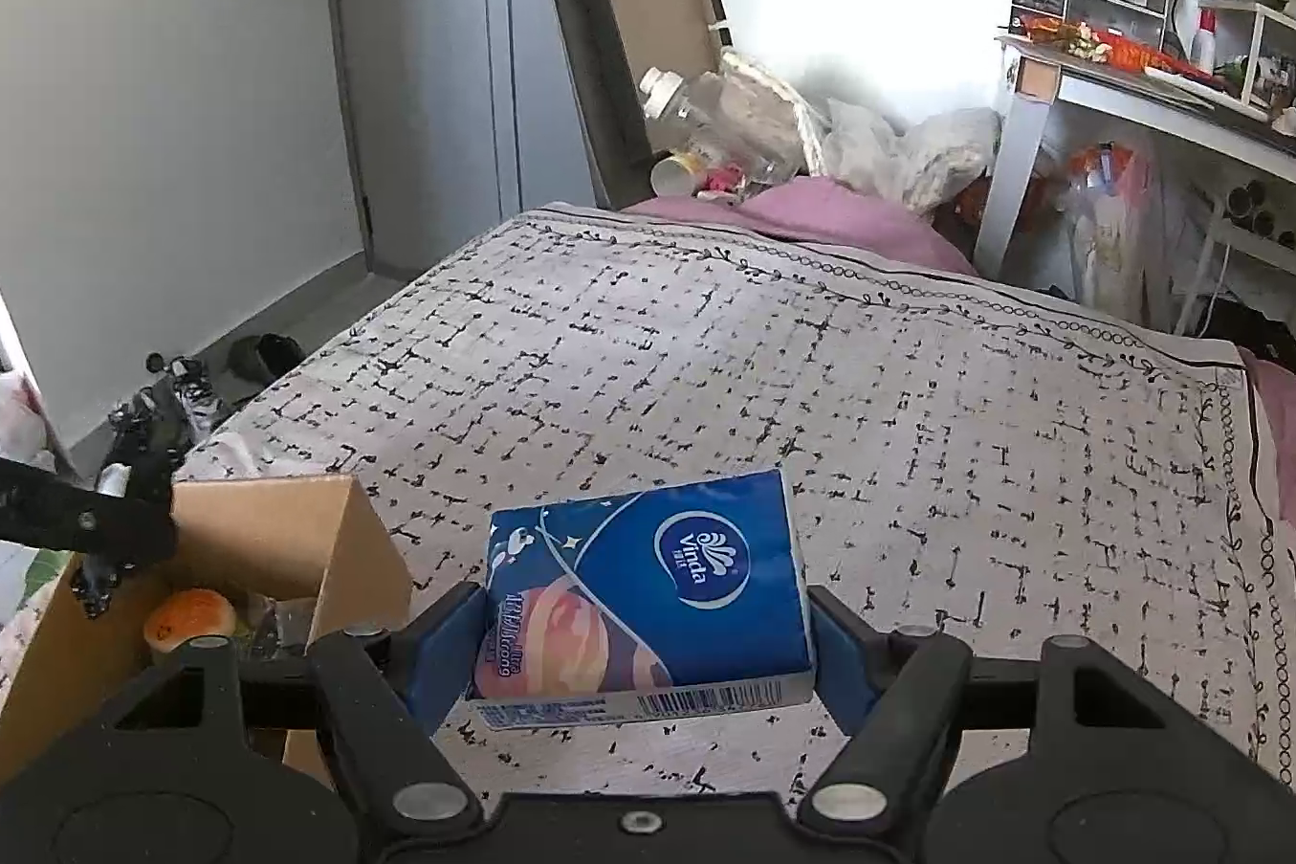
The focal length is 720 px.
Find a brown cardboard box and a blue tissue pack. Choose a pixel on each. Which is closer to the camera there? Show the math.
Brown cardboard box: at (277, 538), depth ≈ 31.1 cm
Blue tissue pack: at (660, 603), depth ≈ 12.6 cm
Depths: 12.6 < 31.1
Answer: blue tissue pack
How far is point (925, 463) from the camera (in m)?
0.418
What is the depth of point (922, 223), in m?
0.733
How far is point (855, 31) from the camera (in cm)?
95.9
